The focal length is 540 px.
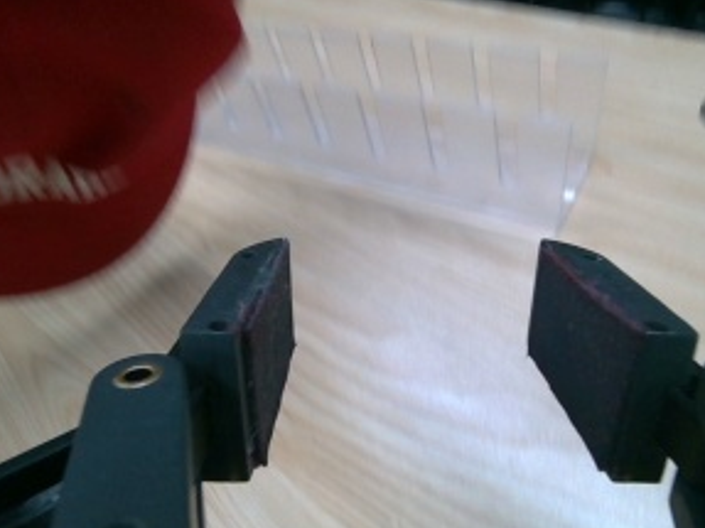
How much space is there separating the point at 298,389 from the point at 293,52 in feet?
0.78

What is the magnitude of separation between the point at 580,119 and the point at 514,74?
45 millimetres

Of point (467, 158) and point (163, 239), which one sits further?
point (163, 239)

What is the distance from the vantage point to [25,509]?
0.217ft

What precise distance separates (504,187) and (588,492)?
15.1 centimetres

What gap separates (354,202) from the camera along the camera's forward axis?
0.33 metres

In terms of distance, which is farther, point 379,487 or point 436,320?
point 436,320

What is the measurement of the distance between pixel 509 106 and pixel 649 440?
0.27 meters

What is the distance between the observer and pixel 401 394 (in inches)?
9.28

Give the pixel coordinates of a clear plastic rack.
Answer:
(416,128)

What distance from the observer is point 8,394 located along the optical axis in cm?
27.6

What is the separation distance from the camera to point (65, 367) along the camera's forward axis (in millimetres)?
281

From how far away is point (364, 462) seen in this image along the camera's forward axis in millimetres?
219

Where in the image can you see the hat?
(35, 128)

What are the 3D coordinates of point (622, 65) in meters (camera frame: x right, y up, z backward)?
(0.197, 0.145, -0.380)

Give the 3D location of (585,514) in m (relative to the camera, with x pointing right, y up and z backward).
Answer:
(0.085, -0.091, -0.191)

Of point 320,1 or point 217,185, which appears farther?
point 320,1

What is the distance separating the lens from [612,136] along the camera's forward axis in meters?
0.33

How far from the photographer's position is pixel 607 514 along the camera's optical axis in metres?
0.19
